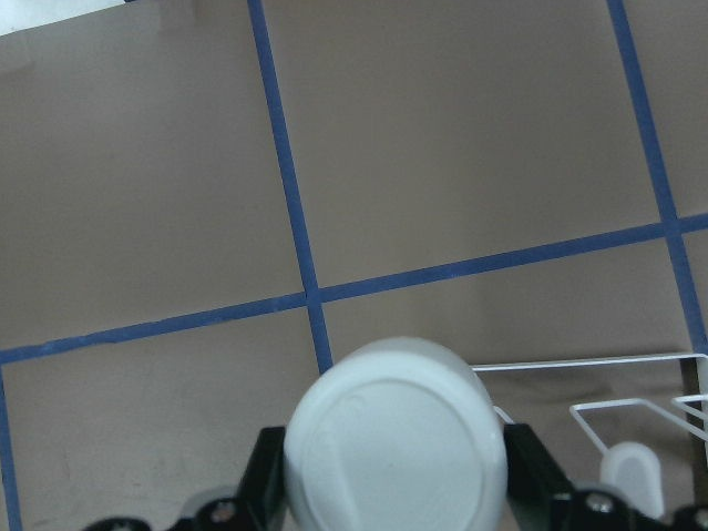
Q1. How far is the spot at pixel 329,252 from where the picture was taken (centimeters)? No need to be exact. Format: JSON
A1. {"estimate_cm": 35}

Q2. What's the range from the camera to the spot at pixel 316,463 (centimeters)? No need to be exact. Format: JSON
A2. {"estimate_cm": 15}

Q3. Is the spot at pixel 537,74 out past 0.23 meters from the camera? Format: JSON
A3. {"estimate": true}

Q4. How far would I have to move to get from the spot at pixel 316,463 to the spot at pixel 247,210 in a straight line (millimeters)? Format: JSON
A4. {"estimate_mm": 241}

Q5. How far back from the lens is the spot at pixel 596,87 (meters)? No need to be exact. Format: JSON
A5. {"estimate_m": 0.34}

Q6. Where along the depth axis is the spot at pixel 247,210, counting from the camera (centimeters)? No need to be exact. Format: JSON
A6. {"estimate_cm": 36}

